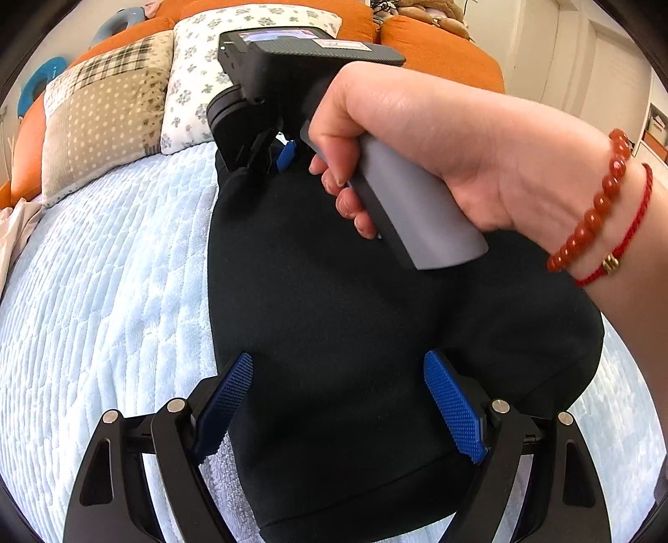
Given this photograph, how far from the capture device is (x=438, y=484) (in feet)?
0.275

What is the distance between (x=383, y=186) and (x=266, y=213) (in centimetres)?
11.1

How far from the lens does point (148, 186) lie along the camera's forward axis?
30.2 cm

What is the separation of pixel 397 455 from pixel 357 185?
0.121 meters

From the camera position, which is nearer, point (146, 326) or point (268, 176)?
point (146, 326)

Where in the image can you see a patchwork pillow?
[104,113]

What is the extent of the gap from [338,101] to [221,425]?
0.119 metres

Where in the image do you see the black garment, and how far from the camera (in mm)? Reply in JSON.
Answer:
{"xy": [334, 317], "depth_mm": 131}

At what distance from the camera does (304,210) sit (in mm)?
174

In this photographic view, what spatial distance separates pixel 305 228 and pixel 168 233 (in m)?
0.174

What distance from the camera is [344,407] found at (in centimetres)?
10.9

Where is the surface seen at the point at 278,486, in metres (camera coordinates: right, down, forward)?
(-0.026, 0.090, 0.088)

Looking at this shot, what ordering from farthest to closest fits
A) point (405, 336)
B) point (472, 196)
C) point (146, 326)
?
point (146, 326), point (405, 336), point (472, 196)

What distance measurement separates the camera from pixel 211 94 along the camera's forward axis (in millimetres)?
342

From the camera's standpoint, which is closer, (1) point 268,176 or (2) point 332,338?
(2) point 332,338

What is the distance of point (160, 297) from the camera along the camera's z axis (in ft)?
0.575

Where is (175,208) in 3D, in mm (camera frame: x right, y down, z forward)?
(-196, -98, 258)

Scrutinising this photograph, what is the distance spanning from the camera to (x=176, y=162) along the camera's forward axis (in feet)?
1.179

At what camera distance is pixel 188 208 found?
25.7 cm
